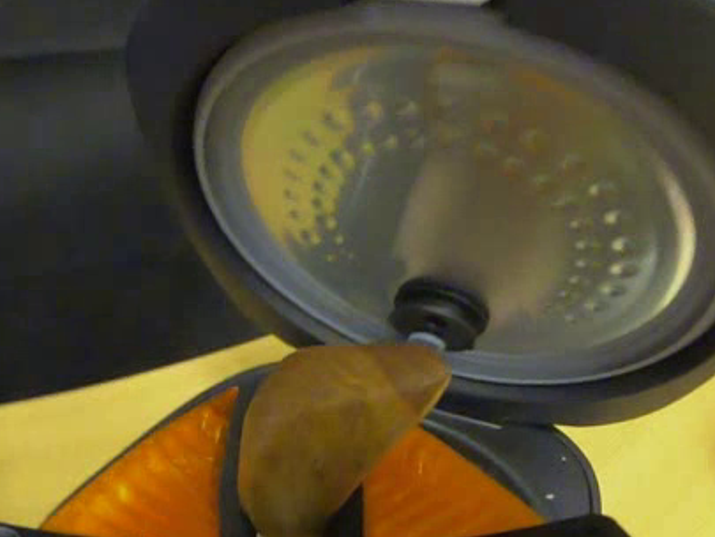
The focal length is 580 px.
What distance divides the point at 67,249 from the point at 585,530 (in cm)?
108.8

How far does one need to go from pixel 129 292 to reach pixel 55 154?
38.6cm

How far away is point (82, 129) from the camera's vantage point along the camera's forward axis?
90.3cm

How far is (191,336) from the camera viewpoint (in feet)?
4.16

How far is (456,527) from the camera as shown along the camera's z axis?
0.10 metres

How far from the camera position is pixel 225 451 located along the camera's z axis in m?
0.12

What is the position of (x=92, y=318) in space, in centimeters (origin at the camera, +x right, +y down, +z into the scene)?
(-54.5, 14.2, 109.9)

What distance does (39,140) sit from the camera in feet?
2.80

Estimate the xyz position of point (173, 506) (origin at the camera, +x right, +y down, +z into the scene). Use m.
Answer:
(-0.033, 0.054, 0.097)

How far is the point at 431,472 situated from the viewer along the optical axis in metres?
0.12

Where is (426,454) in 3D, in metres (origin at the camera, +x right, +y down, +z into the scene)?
(0.016, 0.049, 0.123)

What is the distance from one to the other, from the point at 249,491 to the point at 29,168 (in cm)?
96.8

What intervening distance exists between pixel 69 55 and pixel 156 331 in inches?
27.89

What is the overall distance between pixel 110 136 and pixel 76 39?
22.4 centimetres

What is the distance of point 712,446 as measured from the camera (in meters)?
0.41

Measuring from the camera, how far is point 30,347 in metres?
1.00

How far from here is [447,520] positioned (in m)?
0.10
